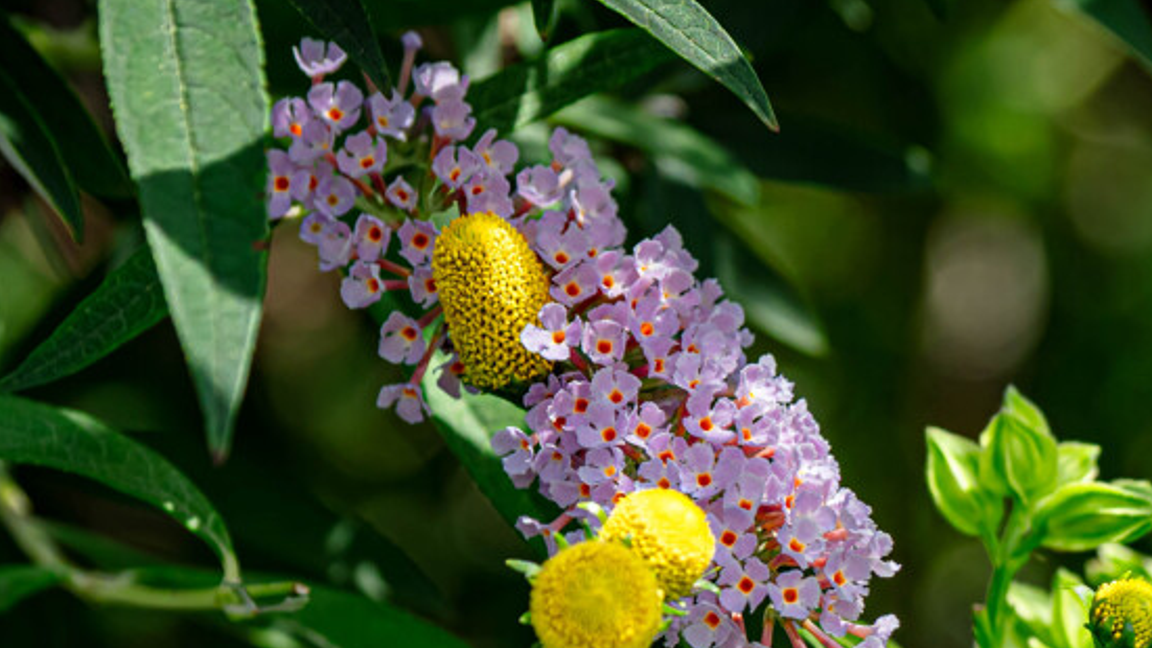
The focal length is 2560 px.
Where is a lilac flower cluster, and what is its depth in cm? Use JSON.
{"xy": [421, 195], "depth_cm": 30.4}
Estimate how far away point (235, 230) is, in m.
0.26
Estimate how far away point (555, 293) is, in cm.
28.6
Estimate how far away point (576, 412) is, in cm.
27.7
